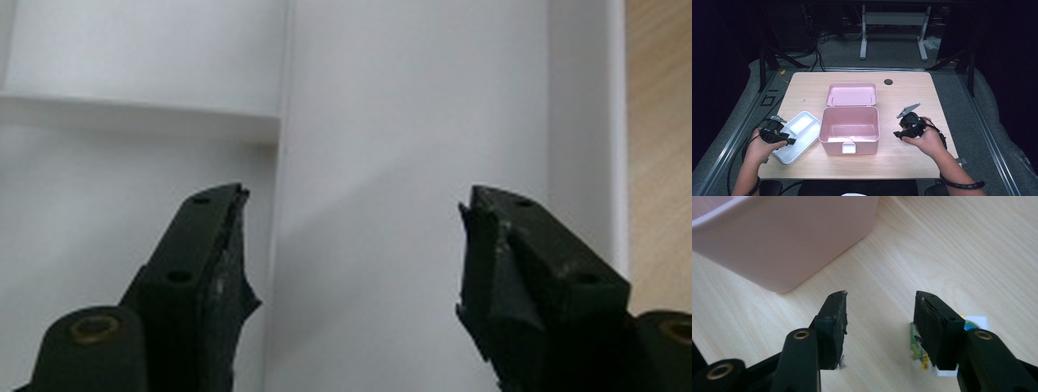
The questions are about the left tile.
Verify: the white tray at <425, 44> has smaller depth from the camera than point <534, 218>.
No
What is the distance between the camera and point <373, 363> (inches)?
6.0in
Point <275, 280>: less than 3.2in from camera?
No
